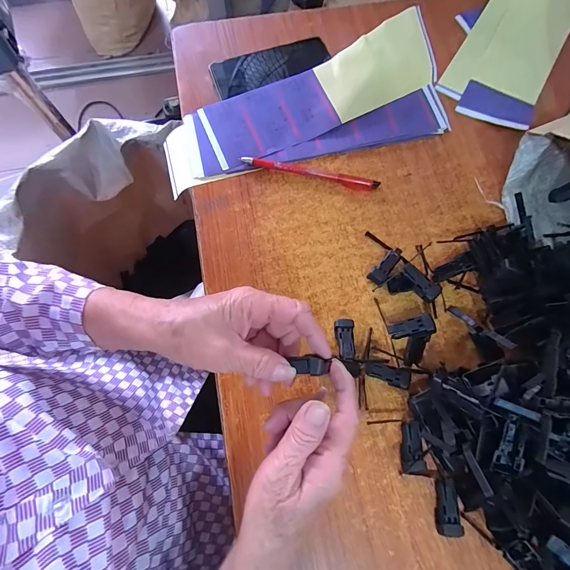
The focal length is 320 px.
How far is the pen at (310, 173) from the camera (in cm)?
40.4
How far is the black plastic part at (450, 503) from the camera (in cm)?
30.0
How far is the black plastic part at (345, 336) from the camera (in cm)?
33.5
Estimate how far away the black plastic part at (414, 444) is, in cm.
31.2
